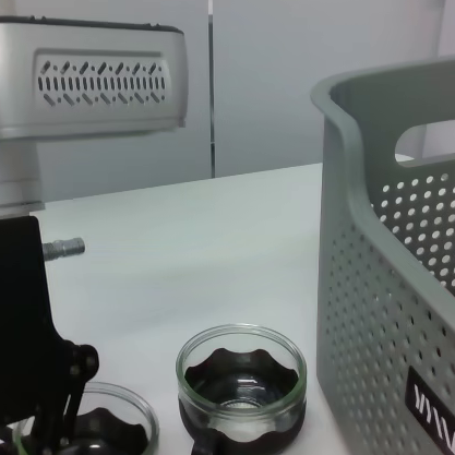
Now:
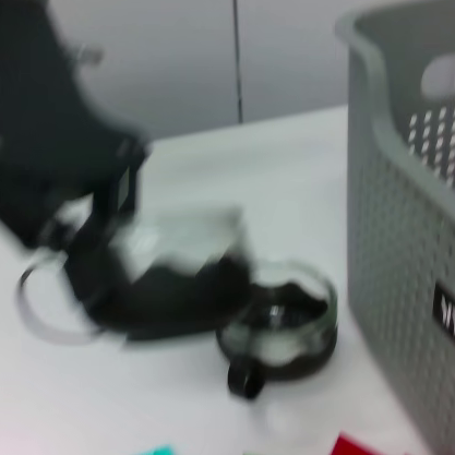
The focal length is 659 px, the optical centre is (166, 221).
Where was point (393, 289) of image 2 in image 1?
[364, 367]
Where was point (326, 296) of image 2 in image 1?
[296, 366]
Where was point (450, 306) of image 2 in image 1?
[423, 392]
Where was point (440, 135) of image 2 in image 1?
[411, 205]
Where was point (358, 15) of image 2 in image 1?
[334, 84]
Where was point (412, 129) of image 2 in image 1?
[385, 198]
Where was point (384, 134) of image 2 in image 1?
[358, 208]
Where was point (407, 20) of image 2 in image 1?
[382, 90]
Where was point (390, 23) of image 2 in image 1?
[365, 92]
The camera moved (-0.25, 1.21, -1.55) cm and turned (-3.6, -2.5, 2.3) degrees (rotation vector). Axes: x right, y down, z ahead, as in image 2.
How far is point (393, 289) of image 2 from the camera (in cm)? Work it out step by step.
Match in image 1: (364, 367)
Lens distortion: small
Corrected for the turn = (364, 367) rotated by (3.6, 2.5, -2.3) degrees = (398, 317)
Parallax in y = 317 - 289 = 28 px
Pixels from centre = 317 - 221 = 96 px
Depth = (focal length * move down - pixels from centre * move ahead) / parallax = (659 * 1.21 - 96 * (-1.55)) / 28 = (797.39 - (-148.8)) / 28 = 946.19 / 28 = 33.8 cm
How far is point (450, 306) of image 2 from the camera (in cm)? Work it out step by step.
Match in image 1: (423, 392)
Lens distortion: small
Corrected for the turn = (423, 392) rotated by (3.6, 2.5, -2.3) degrees = (459, 340)
Parallax in y = 340 - 306 = 34 px
Pixels from centre = 340 - 221 = 119 px
Depth = (focal length * move down - pixels from centre * move ahead) / parallax = (659 * 1.21 - 119 * (-1.55)) / 34 = (797.39 - (-184.45)) / 34 = 981.84 / 34 = 28.9 cm
